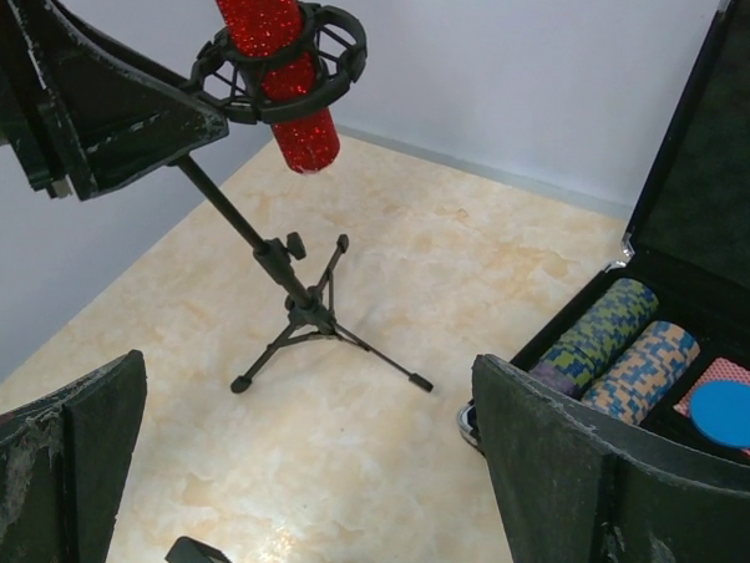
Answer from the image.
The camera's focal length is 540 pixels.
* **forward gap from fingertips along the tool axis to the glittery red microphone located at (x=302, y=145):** 19.2 centimeters
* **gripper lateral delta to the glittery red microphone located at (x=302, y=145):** left: 0.8 centimeters
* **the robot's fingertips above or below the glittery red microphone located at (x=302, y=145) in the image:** below
